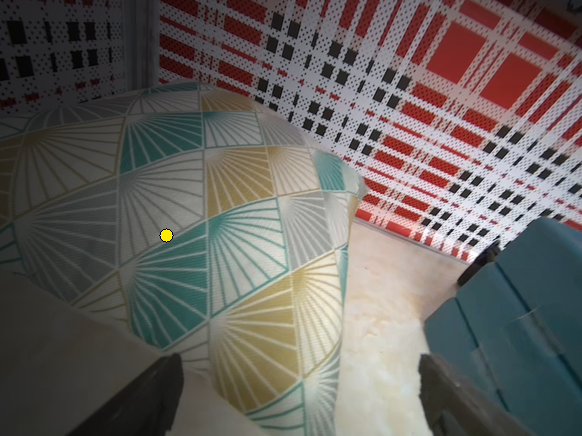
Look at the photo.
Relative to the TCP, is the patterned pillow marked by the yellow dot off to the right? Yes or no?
no
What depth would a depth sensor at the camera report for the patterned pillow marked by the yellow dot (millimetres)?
205mm
